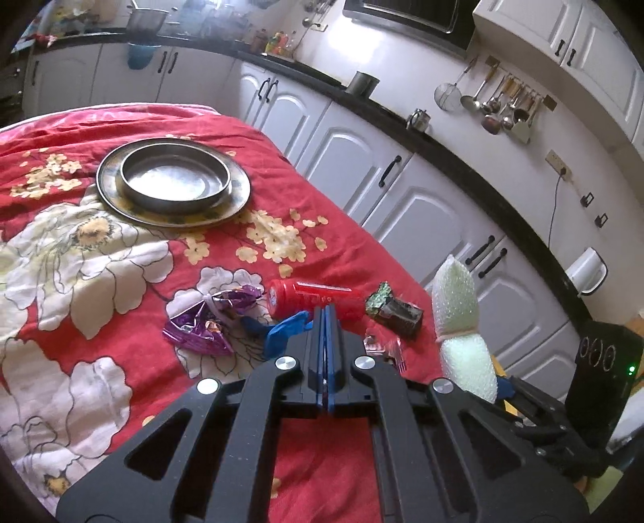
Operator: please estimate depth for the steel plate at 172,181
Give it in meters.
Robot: 0.249 meters.
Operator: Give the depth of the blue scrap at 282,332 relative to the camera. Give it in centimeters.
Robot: 16.4 centimeters.
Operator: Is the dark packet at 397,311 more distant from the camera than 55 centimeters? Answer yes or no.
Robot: No.
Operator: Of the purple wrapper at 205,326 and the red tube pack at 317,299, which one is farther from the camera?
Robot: The red tube pack.
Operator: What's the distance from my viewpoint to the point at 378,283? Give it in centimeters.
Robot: 30.9 centimeters.
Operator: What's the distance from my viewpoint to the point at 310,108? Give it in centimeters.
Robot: 90.1 centimeters.
